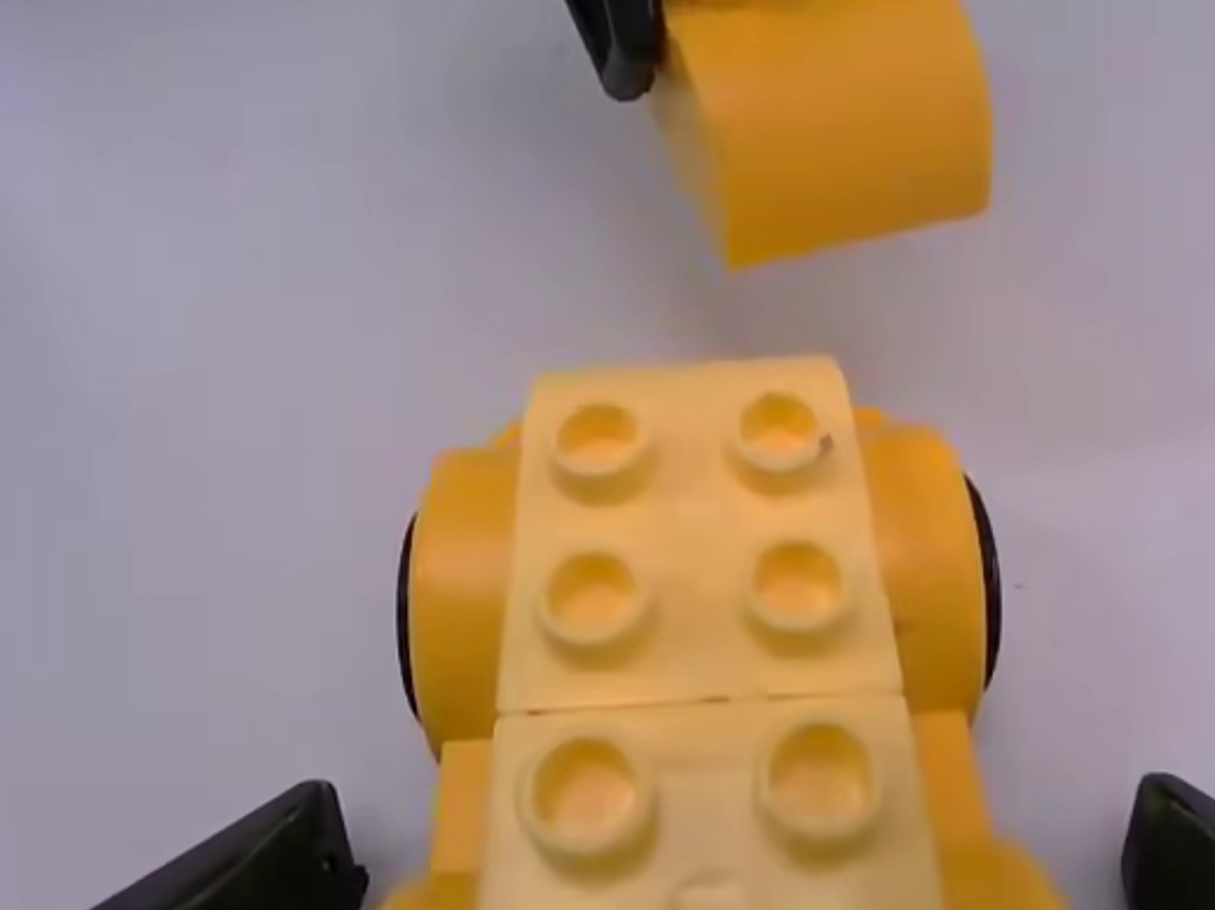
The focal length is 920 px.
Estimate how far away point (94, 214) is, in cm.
17.6
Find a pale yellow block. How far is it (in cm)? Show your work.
Position in the image: (712, 871)
Edge pixels: (485, 871), (937, 871)
Apparent span = 937 - 485 = 452 px
Actual span ≈ 3.1 cm
Depth = focal length × actual span / apparent span = 920 × 3.1 / 452 = 6.3 cm
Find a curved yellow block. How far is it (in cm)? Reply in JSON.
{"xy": [820, 104], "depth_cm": 9.7}
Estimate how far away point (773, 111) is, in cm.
9.7
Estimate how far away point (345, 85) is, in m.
0.20
